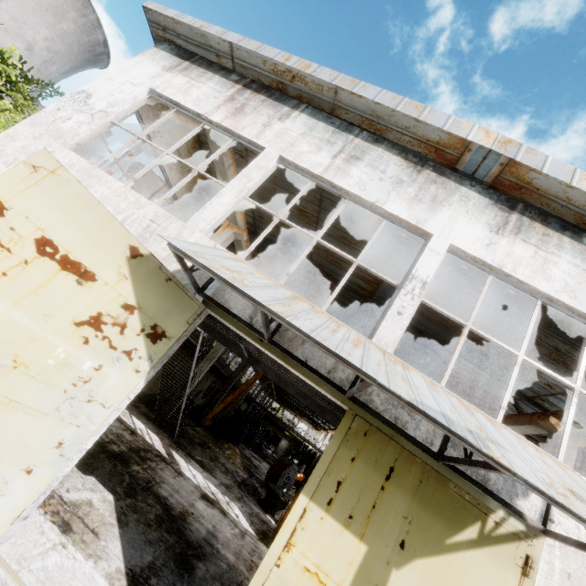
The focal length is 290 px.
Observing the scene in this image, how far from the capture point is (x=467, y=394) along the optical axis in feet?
37.7

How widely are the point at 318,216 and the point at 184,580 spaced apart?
10.2 m

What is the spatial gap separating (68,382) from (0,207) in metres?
2.15

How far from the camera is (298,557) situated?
3584 millimetres

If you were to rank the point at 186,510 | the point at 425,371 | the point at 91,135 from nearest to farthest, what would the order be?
the point at 91,135
the point at 186,510
the point at 425,371

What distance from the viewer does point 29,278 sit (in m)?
3.30

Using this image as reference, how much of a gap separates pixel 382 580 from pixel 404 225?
5590mm

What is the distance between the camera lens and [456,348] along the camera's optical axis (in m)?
4.97

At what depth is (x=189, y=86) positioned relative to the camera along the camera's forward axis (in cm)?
755

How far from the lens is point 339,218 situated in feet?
33.4

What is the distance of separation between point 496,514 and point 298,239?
34.8ft

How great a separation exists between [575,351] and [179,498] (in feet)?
39.9

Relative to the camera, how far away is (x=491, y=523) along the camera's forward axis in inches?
149

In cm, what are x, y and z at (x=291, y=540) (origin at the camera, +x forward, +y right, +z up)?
(365, -2, -309)

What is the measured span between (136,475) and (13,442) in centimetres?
544

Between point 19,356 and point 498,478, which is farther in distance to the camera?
point 498,478

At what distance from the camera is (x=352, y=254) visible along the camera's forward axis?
11.4 metres

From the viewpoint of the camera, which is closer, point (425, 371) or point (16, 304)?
point (16, 304)

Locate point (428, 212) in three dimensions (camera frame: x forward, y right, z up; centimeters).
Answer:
(601, 277, 164)

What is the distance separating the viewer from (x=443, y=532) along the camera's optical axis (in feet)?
12.3

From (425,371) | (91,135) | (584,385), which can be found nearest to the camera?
(91,135)

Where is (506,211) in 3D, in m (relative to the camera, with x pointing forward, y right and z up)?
(6.10, 4.45, 1.71)

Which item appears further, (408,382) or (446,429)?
(408,382)
